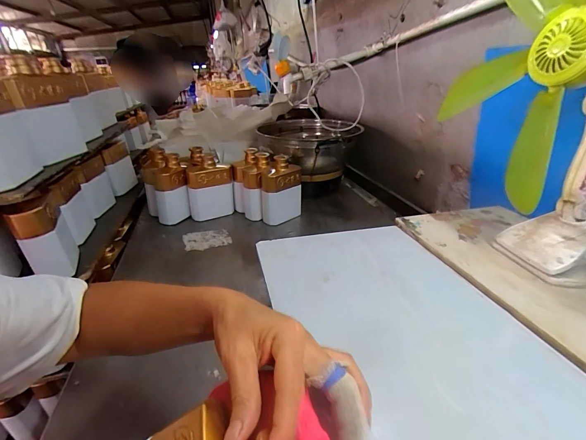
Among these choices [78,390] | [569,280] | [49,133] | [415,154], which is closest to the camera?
[569,280]

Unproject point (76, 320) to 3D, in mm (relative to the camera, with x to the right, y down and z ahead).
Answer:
(-220, 102, 311)

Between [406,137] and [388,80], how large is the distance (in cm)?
15.5

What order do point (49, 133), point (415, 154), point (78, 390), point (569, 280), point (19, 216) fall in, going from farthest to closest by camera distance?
point (415, 154), point (49, 133), point (19, 216), point (78, 390), point (569, 280)

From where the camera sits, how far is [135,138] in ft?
4.903

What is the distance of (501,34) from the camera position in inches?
20.35

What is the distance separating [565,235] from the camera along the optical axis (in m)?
0.367

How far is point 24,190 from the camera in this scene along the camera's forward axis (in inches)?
17.27

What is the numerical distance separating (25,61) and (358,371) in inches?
27.46

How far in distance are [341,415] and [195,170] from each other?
688 mm

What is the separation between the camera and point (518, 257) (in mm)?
390

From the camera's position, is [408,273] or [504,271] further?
[408,273]

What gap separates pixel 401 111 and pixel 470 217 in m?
0.388

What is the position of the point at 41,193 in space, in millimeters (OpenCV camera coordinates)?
(-427, -44, 519)

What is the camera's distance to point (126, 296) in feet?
1.020

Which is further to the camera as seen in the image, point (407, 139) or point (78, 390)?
point (407, 139)

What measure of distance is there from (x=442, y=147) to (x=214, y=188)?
55.0 cm

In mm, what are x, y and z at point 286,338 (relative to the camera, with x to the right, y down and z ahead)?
(-4, 83, 215)

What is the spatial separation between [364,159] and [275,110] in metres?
0.329

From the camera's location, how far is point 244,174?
79.7 centimetres

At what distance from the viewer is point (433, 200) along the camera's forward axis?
767 millimetres

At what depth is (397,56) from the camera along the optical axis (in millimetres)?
723

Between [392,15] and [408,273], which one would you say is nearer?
[408,273]
